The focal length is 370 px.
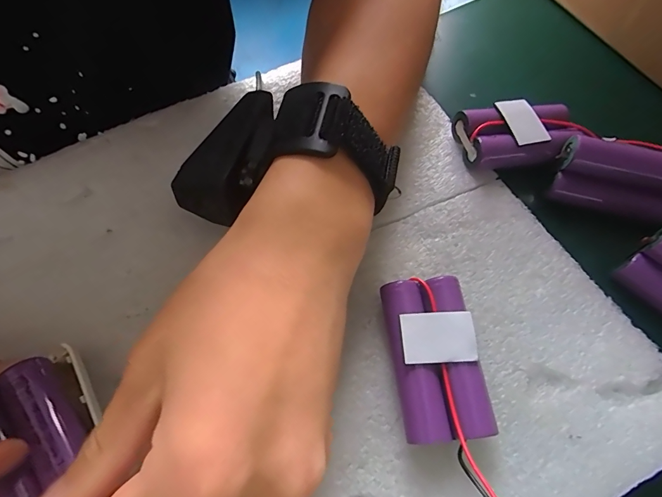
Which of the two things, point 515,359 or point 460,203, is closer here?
point 515,359

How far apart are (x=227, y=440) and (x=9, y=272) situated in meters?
0.17

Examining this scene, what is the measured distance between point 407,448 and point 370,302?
6.4 centimetres

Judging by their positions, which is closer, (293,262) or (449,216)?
(293,262)

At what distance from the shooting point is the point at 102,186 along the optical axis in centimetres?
20.7

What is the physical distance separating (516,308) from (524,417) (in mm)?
47

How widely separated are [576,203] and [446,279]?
96 mm

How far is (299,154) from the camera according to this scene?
0.14m

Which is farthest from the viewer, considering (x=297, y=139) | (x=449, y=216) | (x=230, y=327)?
(x=449, y=216)

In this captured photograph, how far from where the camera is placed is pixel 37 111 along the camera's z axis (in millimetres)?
216

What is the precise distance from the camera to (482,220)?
0.633 feet

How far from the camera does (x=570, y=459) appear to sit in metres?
0.15

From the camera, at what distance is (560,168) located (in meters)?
0.20

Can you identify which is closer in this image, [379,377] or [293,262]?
[293,262]

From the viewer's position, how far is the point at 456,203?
197 millimetres

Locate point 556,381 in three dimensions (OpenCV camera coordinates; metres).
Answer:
(0.098, 0.058, 0.162)

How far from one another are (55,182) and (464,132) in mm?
231

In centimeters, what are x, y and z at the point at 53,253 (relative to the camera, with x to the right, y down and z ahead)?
(-14.5, 0.2, 19.3)

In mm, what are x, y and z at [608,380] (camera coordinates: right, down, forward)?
(119, 56, 160)

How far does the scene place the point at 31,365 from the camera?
0.488ft

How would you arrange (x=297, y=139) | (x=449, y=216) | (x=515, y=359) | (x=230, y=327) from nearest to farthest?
(x=230, y=327) < (x=297, y=139) < (x=515, y=359) < (x=449, y=216)

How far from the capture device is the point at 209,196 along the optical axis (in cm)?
16.7

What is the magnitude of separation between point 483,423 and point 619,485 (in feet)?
0.18
